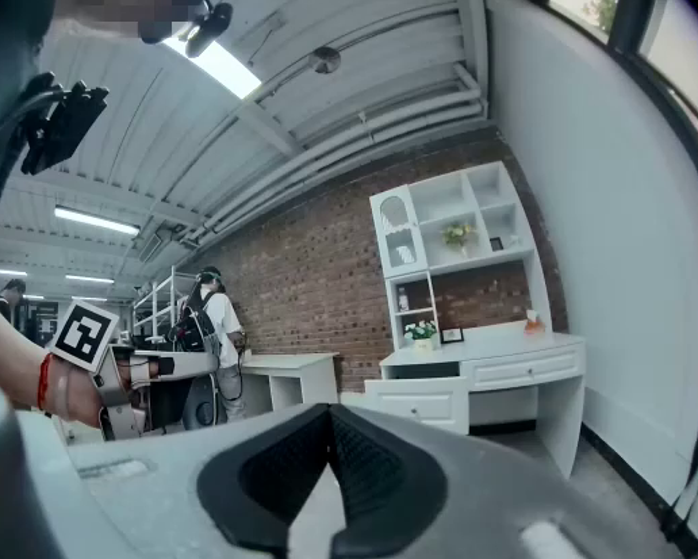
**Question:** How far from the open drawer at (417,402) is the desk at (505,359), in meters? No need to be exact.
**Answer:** 0.5 meters

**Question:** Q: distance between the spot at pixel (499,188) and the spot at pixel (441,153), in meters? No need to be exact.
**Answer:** 0.7 meters

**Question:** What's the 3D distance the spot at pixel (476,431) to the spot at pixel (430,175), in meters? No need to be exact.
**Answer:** 2.1 meters

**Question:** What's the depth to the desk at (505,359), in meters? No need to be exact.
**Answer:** 0.8 meters

